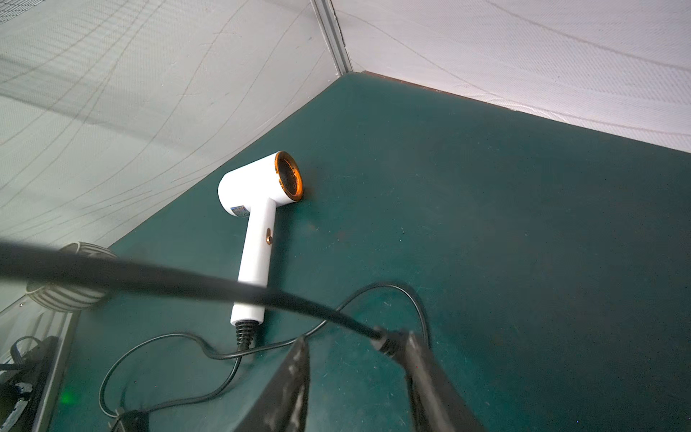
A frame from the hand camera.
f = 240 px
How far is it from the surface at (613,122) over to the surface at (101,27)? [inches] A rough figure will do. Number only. 31
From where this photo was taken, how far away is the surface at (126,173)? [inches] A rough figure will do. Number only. 21
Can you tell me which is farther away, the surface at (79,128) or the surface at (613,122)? surface at (79,128)
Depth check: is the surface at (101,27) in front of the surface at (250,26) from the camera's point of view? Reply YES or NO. YES
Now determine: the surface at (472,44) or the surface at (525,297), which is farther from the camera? surface at (472,44)
